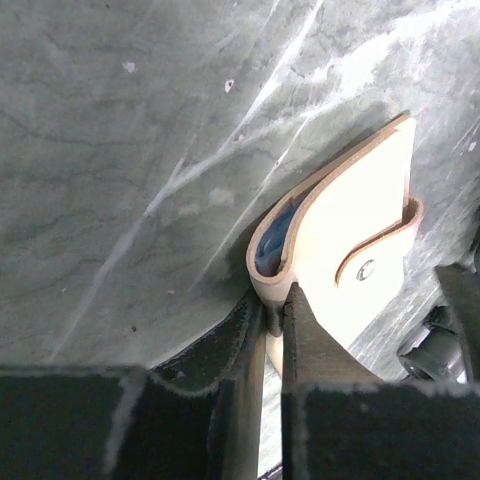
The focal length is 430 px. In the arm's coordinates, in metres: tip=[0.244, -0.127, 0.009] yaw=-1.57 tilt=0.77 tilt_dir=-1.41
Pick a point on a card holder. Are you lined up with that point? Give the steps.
Card holder: pixel (351, 235)
Where the gripper would land if lowered vertically: (265, 283)
Offset right in the picture ≈ 0.034 m
Offset up in the picture ≈ 0.009 m
Picture right, in the arm's axes = (cos(yaw), sin(yaw)) = (cos(-1.57), sin(-1.57)) = (0.001, -1.000)
Picture up, in the arm's axes = (-sin(yaw), cos(yaw)) = (1.000, 0.001)
Move = offset right * picture right + offset up * picture up = 0.034 * (0.001, -1.000) + 0.009 * (1.000, 0.001) = (0.009, -0.034) m
New position = tip + move = (0.244, -0.127) + (0.009, -0.034) = (0.253, -0.161) m
Length of the move = sqrt(0.009^2 + (-0.034)^2) = 0.035 m
Lined up (within 0.02 m)? 0.035 >= 0.02, so no
